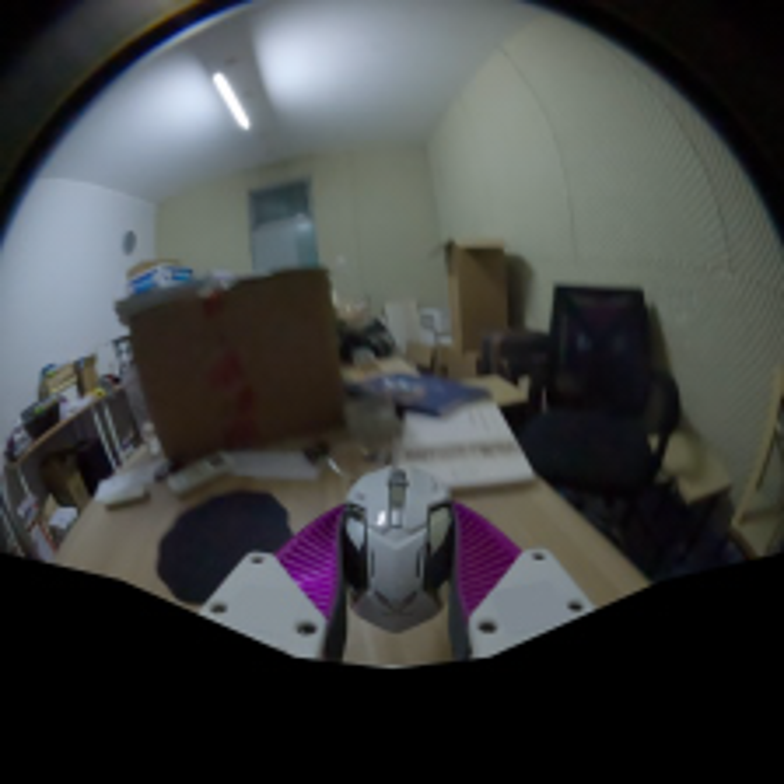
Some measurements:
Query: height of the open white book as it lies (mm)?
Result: It's 16 mm tall.
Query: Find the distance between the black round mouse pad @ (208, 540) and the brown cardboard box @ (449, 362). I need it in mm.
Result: 2249 mm
